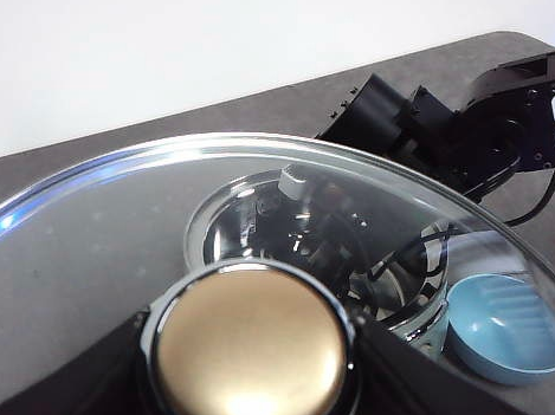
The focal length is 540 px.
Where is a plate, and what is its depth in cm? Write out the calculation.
Location: (509, 328)
Edge pixels: (460, 280), (541, 377)
Span in the image = sqrt((541 - 460)^2 + (377 - 280)^2) = 126 px
Physical span ≈ 11.5 cm
Distance from the camera = focal length * physical span / span in the image = 540 * 11.5 / 126 = 49.3 cm
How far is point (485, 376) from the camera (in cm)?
49.9
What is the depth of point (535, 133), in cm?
37.5
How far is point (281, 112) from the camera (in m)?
0.92
